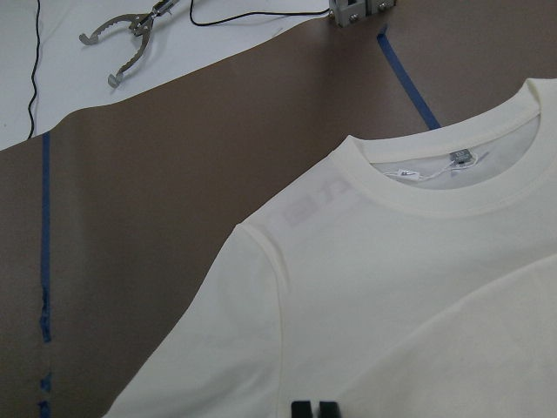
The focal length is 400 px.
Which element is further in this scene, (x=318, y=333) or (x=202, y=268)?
(x=202, y=268)

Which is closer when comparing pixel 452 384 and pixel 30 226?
pixel 452 384

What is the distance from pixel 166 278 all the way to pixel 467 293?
24.9 cm

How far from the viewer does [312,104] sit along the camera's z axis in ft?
1.346

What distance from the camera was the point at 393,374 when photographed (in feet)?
0.932

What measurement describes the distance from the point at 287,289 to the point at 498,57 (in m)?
0.296

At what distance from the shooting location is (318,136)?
392mm

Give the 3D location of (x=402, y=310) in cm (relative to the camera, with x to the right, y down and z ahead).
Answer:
(9.2, 7.7, 30.3)

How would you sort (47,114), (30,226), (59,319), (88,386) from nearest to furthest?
(88,386), (59,319), (30,226), (47,114)

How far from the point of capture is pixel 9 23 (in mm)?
816

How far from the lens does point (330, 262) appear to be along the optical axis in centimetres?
33.2

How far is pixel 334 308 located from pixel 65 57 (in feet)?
2.243

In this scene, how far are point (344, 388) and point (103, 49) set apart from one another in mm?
682

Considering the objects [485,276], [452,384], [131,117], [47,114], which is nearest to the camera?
[452,384]

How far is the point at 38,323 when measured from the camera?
0.372 meters

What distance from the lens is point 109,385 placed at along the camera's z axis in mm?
332

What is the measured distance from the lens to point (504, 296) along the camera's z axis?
290mm

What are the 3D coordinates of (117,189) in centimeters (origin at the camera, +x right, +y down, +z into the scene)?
(-16.9, -1.9, 42.1)

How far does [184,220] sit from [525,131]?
1.028 ft

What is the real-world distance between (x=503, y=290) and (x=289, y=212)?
0.582 feet

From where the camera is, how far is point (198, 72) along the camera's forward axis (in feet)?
1.541

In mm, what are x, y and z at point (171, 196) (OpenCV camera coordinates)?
(-107, -11, 401)

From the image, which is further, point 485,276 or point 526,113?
point 526,113
